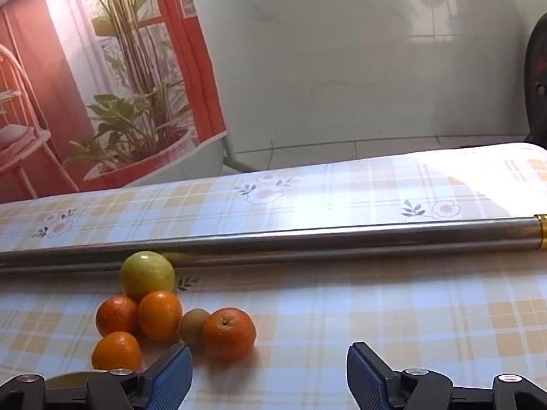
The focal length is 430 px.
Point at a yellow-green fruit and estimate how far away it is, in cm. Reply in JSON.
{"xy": [145, 271], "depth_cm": 33.1}
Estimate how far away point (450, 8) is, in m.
1.068
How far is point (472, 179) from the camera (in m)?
0.398
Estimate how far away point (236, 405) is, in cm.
26.9
